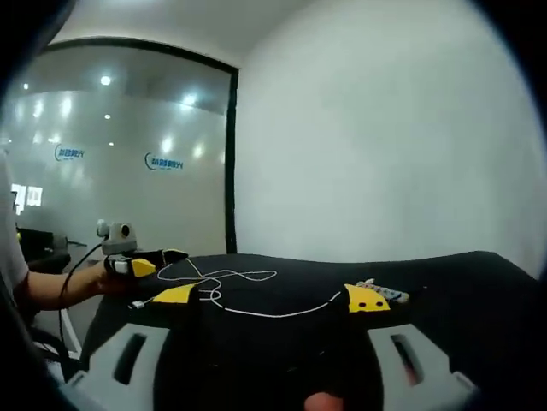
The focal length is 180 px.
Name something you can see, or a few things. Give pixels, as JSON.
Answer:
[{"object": "white wires", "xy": [220, 282]}, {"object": "black bench", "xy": [461, 290]}, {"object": "frosted glass partition", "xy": [120, 171]}]

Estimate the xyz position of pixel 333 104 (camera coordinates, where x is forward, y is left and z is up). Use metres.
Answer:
(0.636, -0.260, 0.417)

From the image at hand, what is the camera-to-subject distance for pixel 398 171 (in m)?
0.46

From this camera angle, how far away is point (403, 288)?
0.24 m

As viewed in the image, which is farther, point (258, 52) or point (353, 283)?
point (258, 52)

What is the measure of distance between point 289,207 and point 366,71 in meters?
0.69

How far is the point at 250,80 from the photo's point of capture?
1107mm

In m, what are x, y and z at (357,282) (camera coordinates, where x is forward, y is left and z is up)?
(0.341, -0.191, -0.169)

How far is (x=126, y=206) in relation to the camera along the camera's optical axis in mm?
721

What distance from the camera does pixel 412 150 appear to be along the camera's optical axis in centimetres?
41.6

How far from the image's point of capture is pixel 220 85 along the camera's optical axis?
120.2cm

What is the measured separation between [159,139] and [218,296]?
0.97 metres

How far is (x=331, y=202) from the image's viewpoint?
0.64 meters

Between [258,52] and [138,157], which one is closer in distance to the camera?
[138,157]

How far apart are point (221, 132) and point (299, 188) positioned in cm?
77.1

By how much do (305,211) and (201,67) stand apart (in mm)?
1404

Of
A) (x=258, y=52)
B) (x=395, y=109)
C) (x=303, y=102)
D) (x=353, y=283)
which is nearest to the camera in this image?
(x=353, y=283)

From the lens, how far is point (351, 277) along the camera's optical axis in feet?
1.26
